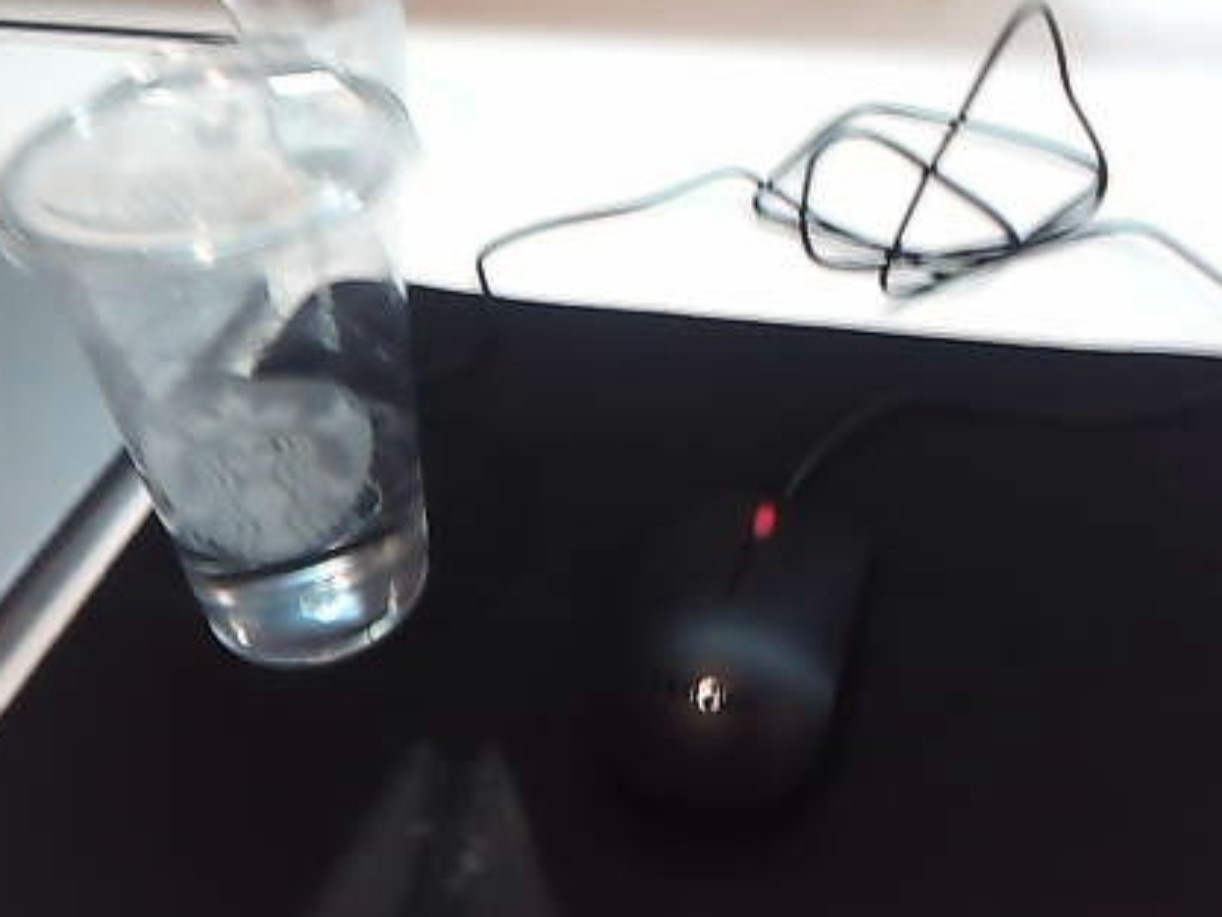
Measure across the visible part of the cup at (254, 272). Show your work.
Actual size ≈ 15.5 cm
Opposite edges: (146, 74), (422, 580)
Size in the image = sqrt((422 - 146)^2 + (580 - 74)^2) = 576 px
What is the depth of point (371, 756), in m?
0.339
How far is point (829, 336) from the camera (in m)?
0.468
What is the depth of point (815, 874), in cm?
30.5
